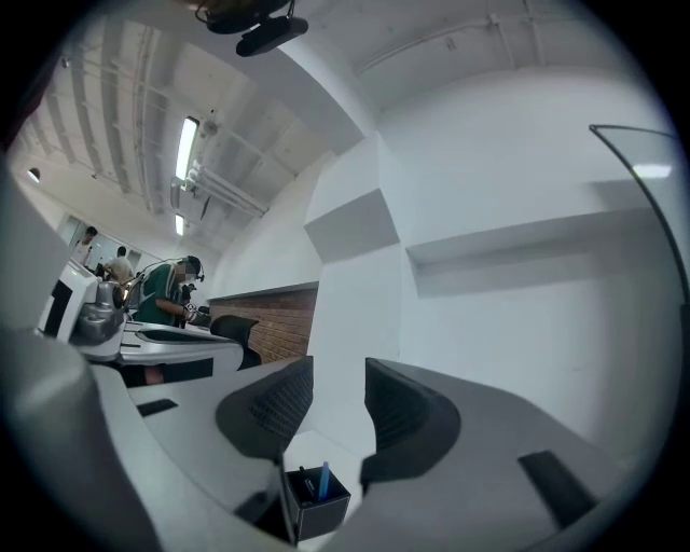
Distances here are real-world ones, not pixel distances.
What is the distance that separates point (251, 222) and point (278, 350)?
2777 millimetres

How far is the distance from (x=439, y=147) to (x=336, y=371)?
109.2 cm

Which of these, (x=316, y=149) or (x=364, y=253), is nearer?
(x=364, y=253)

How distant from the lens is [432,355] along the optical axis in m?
0.50

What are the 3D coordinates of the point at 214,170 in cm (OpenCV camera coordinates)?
(-215.4, -177.9, 200.0)

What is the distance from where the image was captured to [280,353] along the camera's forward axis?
3.558ft

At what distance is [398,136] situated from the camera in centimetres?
83.5

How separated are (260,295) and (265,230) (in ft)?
2.93

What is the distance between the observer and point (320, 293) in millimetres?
730

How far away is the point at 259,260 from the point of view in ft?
5.50

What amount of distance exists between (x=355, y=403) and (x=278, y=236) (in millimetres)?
1534

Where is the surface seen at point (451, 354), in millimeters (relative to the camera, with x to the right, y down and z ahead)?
(369, 263, 464)

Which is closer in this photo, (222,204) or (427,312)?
(427,312)

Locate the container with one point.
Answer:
(314, 509)

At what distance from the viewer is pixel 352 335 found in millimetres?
540

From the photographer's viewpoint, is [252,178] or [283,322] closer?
[283,322]

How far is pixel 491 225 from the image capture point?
380 millimetres

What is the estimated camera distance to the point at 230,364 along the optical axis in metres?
0.11
